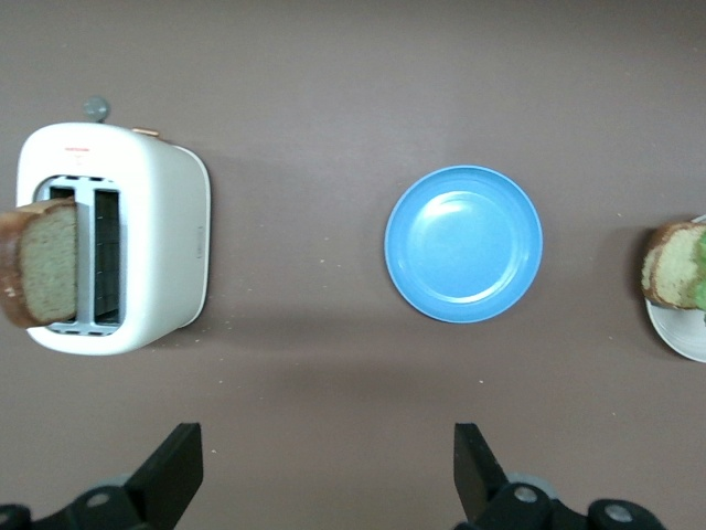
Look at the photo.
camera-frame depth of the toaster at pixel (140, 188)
15.5 in
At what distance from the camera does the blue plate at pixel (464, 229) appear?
21.6 in
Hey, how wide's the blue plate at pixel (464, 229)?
7.8 in
